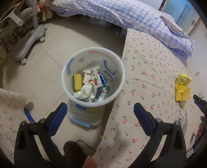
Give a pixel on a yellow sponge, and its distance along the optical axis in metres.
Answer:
(78, 82), 0.268 metres

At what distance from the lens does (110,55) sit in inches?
9.55

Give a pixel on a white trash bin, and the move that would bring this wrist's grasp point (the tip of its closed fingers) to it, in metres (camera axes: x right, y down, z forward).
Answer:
[117, 93], offset (0.042, -0.006, 0.063)

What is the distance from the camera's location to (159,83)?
8.56 inches

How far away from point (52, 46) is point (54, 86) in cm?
43.2

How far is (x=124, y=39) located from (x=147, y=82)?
0.709 m

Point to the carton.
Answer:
(183, 79)

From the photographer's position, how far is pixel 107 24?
28.64 inches

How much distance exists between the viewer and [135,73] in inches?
9.00

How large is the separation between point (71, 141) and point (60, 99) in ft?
0.937

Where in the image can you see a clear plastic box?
[84,115]

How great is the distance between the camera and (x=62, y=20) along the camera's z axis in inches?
33.27

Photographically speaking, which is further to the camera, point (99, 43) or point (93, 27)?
point (93, 27)

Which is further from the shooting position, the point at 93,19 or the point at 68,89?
the point at 93,19

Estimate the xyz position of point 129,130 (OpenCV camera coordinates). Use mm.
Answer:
(73, 124, 164)

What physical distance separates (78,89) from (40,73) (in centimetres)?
50.0

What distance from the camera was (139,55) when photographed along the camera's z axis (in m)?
0.257

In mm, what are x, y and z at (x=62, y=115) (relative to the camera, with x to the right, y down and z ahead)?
(-49, 44, 87)

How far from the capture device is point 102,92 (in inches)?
13.25

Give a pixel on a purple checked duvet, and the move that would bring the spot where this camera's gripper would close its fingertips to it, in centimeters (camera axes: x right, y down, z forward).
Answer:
(129,16), offset (18.8, -45.3, 23.3)

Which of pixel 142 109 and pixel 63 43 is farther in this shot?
pixel 63 43

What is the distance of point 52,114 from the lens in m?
0.073
